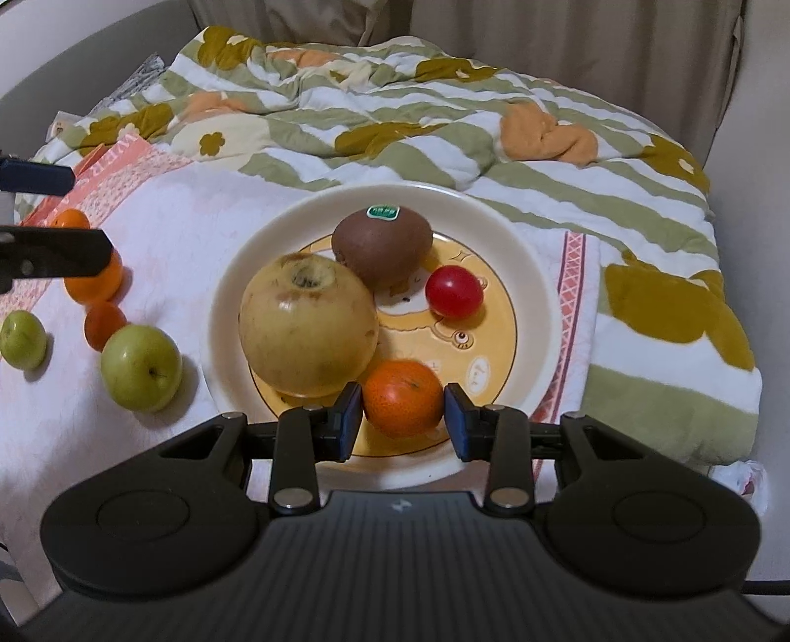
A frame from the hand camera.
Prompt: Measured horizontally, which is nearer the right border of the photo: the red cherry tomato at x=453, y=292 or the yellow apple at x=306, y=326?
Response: The red cherry tomato

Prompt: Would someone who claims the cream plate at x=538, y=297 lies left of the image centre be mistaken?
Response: Yes

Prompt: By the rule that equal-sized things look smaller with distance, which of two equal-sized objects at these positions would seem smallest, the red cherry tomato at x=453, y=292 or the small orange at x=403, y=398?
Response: The red cherry tomato

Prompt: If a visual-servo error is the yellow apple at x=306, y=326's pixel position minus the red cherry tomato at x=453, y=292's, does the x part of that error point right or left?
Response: Left

